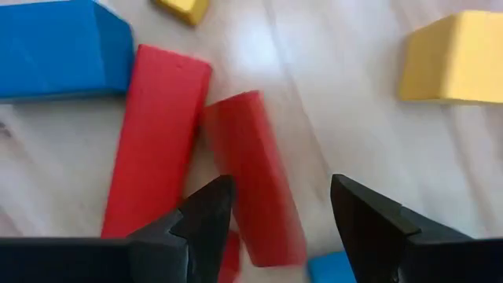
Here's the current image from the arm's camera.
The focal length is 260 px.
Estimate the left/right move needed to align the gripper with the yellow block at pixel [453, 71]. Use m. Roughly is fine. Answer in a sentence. Measured sideways from the fingers, the position of the yellow block at pixel [453, 71] is 0.06 metres to the right.
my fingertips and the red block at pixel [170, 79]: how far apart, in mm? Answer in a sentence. Measured from the fingertips, the red block at pixel [170, 79] is 62 millimetres away.
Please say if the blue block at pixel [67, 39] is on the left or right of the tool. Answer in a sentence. From the hand's current position, the blue block at pixel [67, 39] is to the left.
